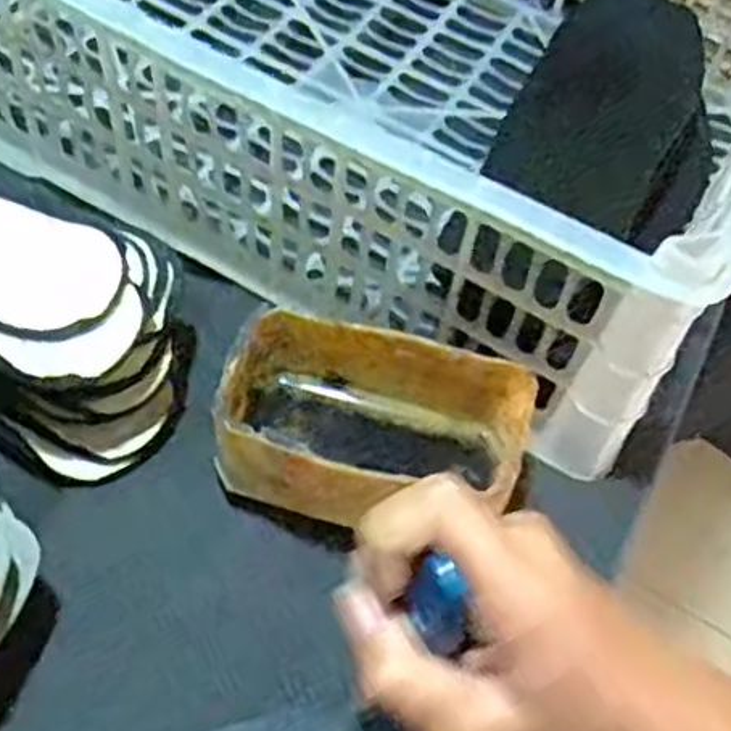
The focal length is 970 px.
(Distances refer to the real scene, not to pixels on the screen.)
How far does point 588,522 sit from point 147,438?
20.5cm

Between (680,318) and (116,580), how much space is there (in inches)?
9.88

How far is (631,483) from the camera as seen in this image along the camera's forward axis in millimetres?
456

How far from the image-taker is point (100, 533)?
16.46 inches

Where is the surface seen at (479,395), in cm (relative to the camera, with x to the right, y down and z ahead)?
(5.0, 1.3, 42.9)

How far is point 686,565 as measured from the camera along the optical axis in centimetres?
148.7

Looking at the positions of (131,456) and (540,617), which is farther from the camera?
(131,456)

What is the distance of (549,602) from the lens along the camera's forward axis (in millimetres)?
259

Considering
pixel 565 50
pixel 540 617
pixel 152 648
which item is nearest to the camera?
pixel 540 617

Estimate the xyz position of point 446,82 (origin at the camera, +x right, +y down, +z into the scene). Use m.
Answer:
(0.051, -0.176, 0.595)

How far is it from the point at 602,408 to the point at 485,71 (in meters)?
0.277

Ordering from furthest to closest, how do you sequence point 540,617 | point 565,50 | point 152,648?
point 565,50
point 152,648
point 540,617

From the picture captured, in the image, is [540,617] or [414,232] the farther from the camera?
[414,232]

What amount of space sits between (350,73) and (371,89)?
18mm

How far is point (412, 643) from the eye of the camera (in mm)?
258

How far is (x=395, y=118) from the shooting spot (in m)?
0.566

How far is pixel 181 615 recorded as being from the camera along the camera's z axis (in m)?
0.406

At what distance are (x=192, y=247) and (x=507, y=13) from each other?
0.910 ft

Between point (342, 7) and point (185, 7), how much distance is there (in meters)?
0.100

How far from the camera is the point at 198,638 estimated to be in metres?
0.403

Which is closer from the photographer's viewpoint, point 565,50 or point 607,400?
point 607,400

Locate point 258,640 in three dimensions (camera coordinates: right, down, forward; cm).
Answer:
(-4.4, 11.3, 40.3)

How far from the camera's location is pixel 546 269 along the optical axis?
15.01 inches
